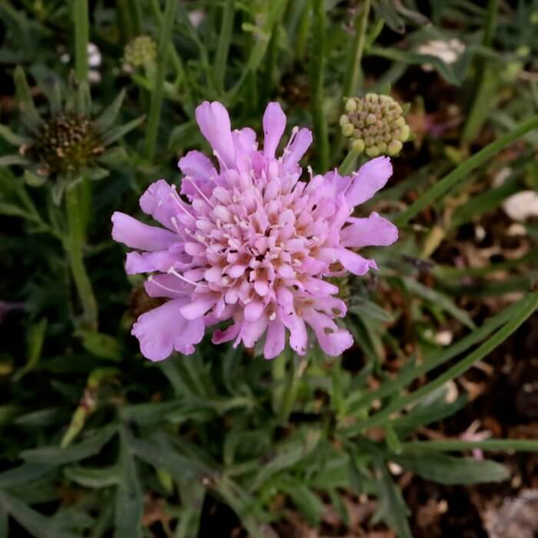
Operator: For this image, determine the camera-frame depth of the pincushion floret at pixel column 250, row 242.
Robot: 0.200 meters
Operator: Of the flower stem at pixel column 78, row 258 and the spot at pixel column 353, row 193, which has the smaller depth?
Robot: the spot at pixel column 353, row 193
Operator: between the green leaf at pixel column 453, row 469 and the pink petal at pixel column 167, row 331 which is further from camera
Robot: the green leaf
